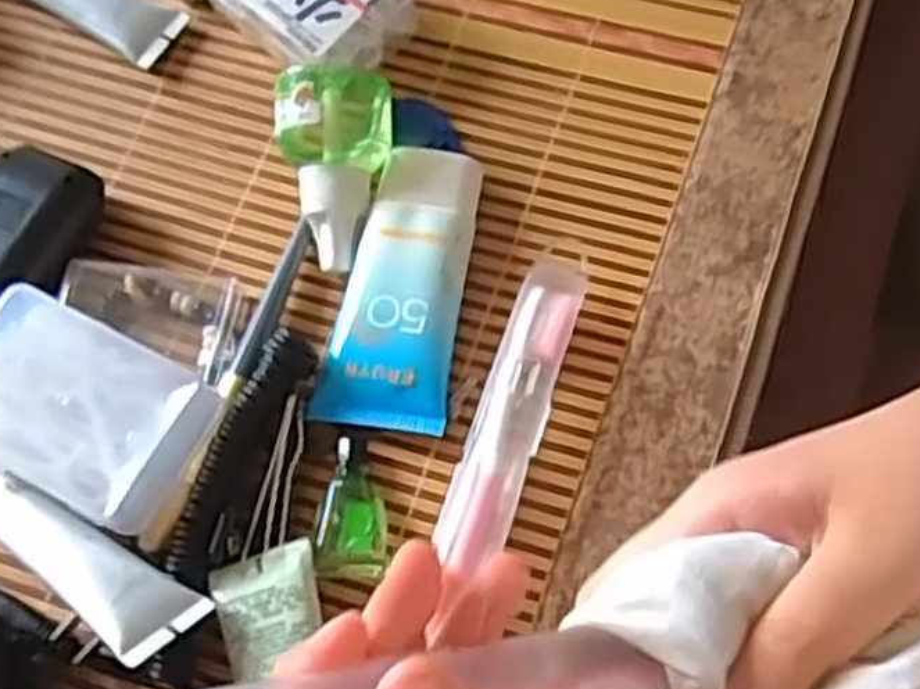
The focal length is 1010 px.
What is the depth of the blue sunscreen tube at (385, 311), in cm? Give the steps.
Endpoints: (418, 149), (376, 431)
True size ~ 11.1 cm
Apparent size = sqrt((418 - 376)**2 + (431 - 149)**2) = 285 px
Depth = focal length * true size / apparent size = 1010 * 11.1 / 285 = 39.3 cm
